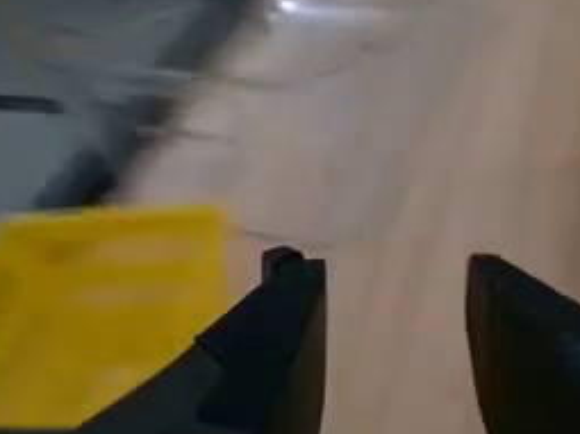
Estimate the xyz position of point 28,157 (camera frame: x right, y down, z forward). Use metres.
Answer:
(-0.690, -0.160, 1.995)

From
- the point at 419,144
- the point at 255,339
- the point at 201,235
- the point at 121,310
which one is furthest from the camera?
the point at 419,144

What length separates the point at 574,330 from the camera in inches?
3.07

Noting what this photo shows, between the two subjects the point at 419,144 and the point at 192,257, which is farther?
the point at 419,144

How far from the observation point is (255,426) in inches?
2.41

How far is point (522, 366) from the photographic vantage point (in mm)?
83

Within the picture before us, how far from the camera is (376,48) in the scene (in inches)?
18.24

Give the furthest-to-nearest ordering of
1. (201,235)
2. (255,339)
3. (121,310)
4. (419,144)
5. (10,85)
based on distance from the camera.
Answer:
(10,85) > (419,144) > (121,310) > (201,235) > (255,339)

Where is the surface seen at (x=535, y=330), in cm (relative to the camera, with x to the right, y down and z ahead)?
(2.7, 1.2, 7.9)

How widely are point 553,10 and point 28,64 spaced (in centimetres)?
218.5

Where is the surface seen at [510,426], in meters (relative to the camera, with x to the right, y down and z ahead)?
(0.026, 0.025, 0.088)

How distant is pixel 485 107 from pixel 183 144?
0.583 feet

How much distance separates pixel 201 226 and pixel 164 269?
0.098 ft

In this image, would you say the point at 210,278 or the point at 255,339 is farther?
the point at 210,278

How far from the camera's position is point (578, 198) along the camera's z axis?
1.105ft

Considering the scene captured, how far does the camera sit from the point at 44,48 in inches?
94.90

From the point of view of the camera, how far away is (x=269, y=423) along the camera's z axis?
2.46 inches

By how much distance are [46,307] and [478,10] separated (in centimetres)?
31.6

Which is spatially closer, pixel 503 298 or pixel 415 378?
pixel 503 298

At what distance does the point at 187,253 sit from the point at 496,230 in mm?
141

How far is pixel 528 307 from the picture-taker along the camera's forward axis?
8.5 centimetres

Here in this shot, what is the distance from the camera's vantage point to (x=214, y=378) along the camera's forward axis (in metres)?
0.069

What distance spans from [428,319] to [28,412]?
175mm
